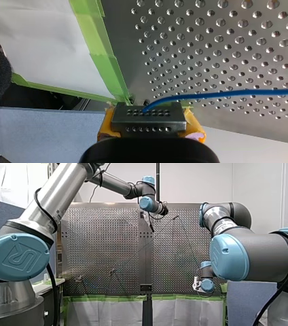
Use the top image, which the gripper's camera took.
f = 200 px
Is the camera more than 30 in away from the spot at (x=24, y=69)? Return JSON.
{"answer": false}
Range to the spot at (x=270, y=46) in inches? Roughly is fine. Return JSON.
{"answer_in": 8}
The spot at (x=156, y=91) to the spot at (x=27, y=14), how far in inches? Roughly is fine. Return JSON.
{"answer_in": 9}
Tell me the distance from the viewpoint to the spot at (x=34, y=90). [inches] Roughly is fine. Return JSON.
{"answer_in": 31}
What is the distance between the spot at (x=75, y=136) and the spot at (x=24, y=69), measured point to point in inches? Roughly is fine. Return JSON.
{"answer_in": 8}
Range to the spot at (x=75, y=136) in inches? Roughly is fine. Return JSON.
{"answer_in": 20}
depth from camera for the spot at (x=262, y=100)
[inches] Roughly is fine. Return JSON.
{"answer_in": 11}
The spot at (x=270, y=46) to the spot at (x=34, y=90), how far in inches? Roughly is fine. Return JSON.
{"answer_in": 32}
